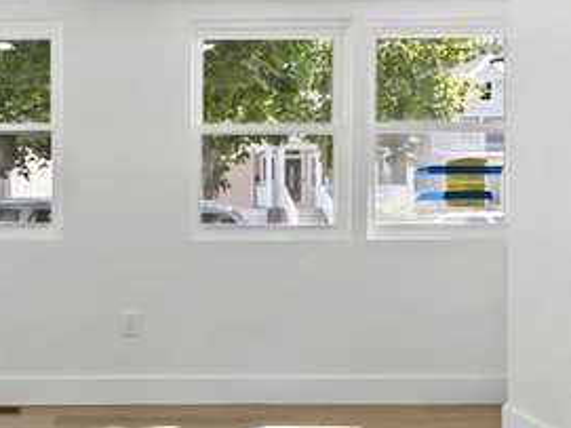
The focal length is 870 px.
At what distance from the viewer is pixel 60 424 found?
14.0 feet

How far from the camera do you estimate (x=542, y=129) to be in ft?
13.8

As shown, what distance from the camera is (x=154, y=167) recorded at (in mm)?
4779

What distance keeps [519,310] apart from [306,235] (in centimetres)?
118

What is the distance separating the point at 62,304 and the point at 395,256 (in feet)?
6.10

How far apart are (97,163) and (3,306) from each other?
95 cm

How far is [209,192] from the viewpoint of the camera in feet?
16.2

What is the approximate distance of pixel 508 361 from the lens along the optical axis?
4.54 meters

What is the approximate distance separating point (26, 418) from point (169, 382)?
0.82m

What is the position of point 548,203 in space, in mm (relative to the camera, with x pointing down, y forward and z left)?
(-46, 4169, -1148)

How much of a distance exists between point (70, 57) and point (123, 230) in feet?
3.26

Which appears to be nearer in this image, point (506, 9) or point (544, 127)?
point (544, 127)

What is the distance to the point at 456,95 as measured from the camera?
5.18 m

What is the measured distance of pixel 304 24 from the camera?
499cm

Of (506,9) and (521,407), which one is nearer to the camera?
(521,407)

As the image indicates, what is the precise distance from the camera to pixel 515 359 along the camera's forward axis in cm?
445

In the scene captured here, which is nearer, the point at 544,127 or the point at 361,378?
the point at 544,127

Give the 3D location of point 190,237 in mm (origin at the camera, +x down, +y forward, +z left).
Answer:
(128, 4825, 526)

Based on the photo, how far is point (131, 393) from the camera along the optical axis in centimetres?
473

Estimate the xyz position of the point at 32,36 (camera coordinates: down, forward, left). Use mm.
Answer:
(-990, 4725, 1401)

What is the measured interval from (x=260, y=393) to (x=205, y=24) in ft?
6.75
